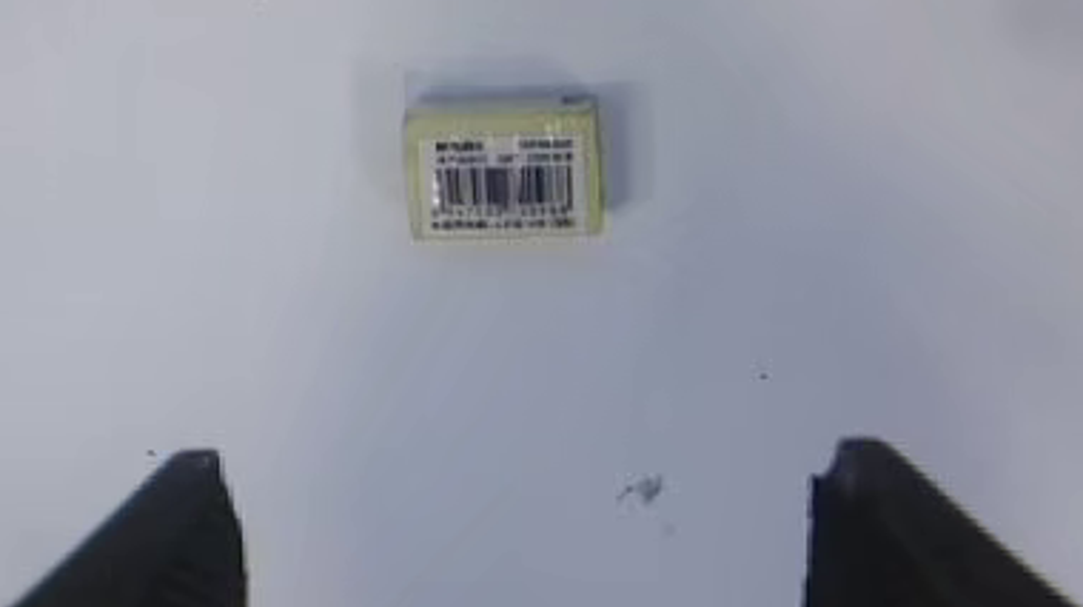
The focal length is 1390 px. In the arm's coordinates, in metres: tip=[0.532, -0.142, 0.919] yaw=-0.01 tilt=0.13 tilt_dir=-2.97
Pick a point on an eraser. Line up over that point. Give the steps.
Eraser: pixel (508, 172)
Going straight down, the gripper lands at: (593, 24)
Error right in the picture ≈ -0.013 m
Error up in the picture ≈ -0.021 m
Picture right, in the arm's axes = (cos(yaw), sin(yaw)) = (cos(-0.01), sin(-0.01)) = (1.000, -0.010)
Picture up, in the arm's axes = (-sin(yaw), cos(yaw)) = (0.010, 1.000)
Move = error right × picture right + error up × picture up = -0.013 × (1.000, -0.010) + (-0.021) × (0.010, 1.000) = (-0.013, -0.021) m
Target = tip + move = (0.532, -0.142) + (-0.013, -0.021) = (0.519, -0.163) m
Distance to move = √((-0.013)² + (-0.021)²) = 0.025 m
Lined up to begin with (within 0.02 m)? 0.025 ≥ 0.02, so no
